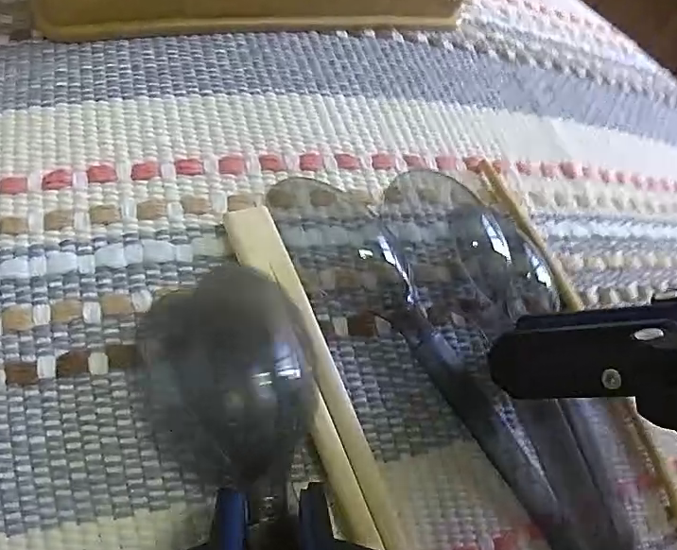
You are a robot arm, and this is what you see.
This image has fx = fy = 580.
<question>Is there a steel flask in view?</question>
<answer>No.</answer>
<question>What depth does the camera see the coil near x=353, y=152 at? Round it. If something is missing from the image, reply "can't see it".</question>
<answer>can't see it</answer>
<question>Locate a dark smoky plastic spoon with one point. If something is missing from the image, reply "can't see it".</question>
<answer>x=230, y=369</answer>
